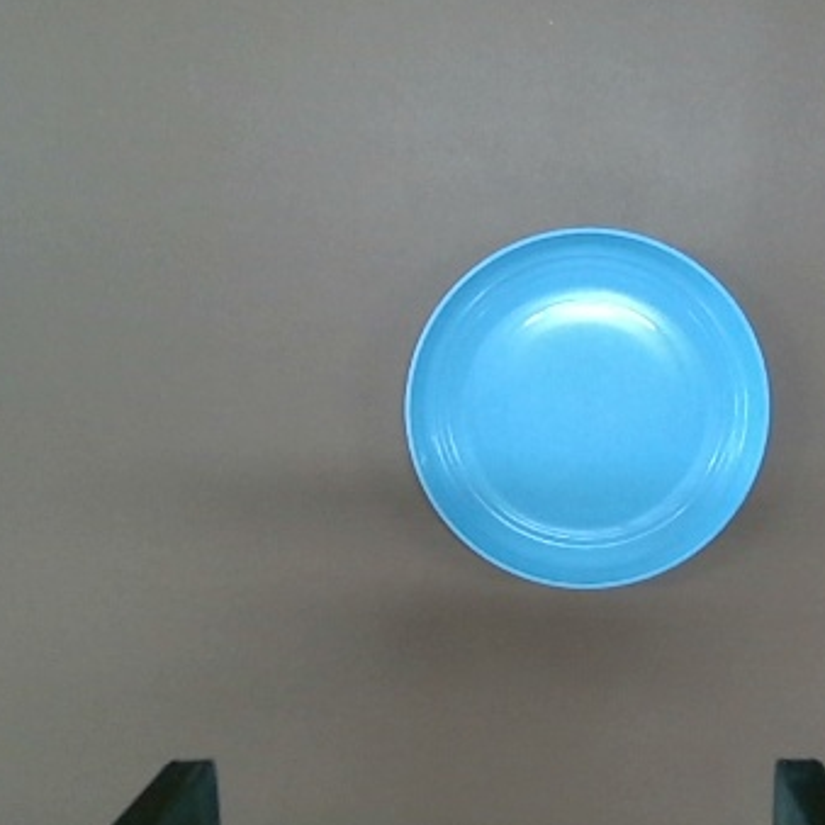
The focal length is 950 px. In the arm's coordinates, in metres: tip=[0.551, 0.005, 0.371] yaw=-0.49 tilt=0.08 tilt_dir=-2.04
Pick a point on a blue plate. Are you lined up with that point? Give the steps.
Blue plate: pixel (585, 402)
Where the gripper would land: (538, 424)
Error right in the picture ≈ 0.027 m
Error up in the picture ≈ 0.012 m
Picture right, in the arm's axes = (cos(yaw), sin(yaw)) = (cos(-0.49), sin(-0.49)) = (0.882, -0.471)
Picture up, in the arm's axes = (-sin(yaw), cos(yaw)) = (0.471, 0.882)
Move = error right · picture right + error up · picture up = 0.027 · (0.882, -0.471) + 0.012 · (0.471, 0.882) = (0.029, -0.002) m
Goal = tip + move = (0.551, 0.005) + (0.029, -0.002) = (0.580, 0.003) m
Length of the move = √(0.029² + (-0.002)²) = 0.029 m
Lined up (within 0.02 m)? 0.029 ≥ 0.02, so no
